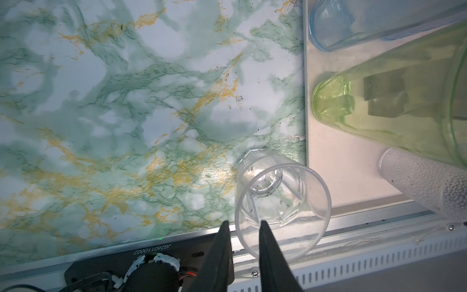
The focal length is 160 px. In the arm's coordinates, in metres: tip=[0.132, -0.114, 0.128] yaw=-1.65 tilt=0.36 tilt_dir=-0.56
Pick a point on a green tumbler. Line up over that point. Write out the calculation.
Green tumbler: pixel (396, 100)
Spot straight below the gripper: (226, 162)
Offset right in the picture ≈ 0.102 m
Offset up in the picture ≈ 0.067 m
Picture right, in the arm's axes = (cos(yaw), sin(yaw)) = (cos(-1.65), sin(-1.65)) = (-0.079, -0.997)
Picture up, in the arm's axes = (-sin(yaw), cos(yaw)) = (0.997, -0.079)
Move = offset right * picture right + offset up * picture up = 0.102 * (-0.079, -0.997) + 0.067 * (0.997, -0.079) = (0.059, -0.107) m
Goal = tip + move = (0.132, -0.114) + (0.059, -0.107) = (0.191, -0.221) m
Distance to move = sqrt(0.059^2 + (-0.107)^2) = 0.122 m
Lined up to begin with (within 0.02 m)? 0.122 >= 0.02, so no
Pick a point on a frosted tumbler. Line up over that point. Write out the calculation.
Frosted tumbler: pixel (428, 180)
Spot straight below the gripper: (226, 162)
Offset right in the picture ≈ 0.217 m
Offset up in the picture ≈ -0.012 m
Picture right, in the arm's axes = (cos(yaw), sin(yaw)) = (cos(-1.65), sin(-1.65)) = (-0.079, -0.997)
Picture up, in the arm's axes = (-sin(yaw), cos(yaw)) = (0.997, -0.079)
Move = offset right * picture right + offset up * picture up = 0.217 * (-0.079, -0.997) + (-0.012) * (0.997, -0.079) = (-0.029, -0.215) m
Goal = tip + move = (0.132, -0.114) + (-0.029, -0.215) = (0.103, -0.329) m
Distance to move = sqrt((-0.029)^2 + (-0.215)^2) = 0.217 m
Lined up to begin with (within 0.02 m)? 0.217 >= 0.02, so no
